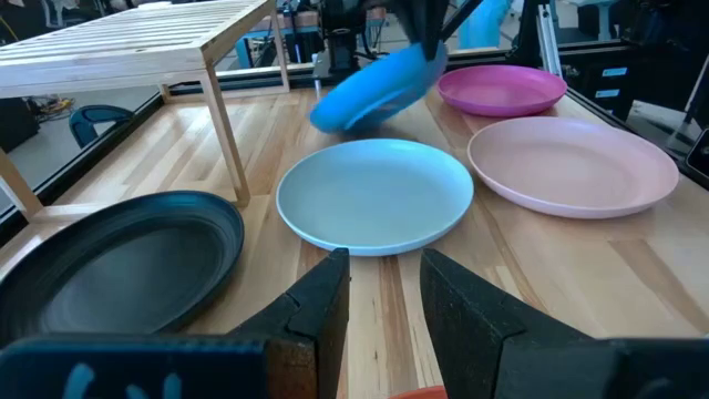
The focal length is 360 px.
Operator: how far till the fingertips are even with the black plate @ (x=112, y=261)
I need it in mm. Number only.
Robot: 197
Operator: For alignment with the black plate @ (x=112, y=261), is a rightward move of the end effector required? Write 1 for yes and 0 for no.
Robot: 0
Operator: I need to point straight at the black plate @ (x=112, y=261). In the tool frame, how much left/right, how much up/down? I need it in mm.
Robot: 241 left, 110 down
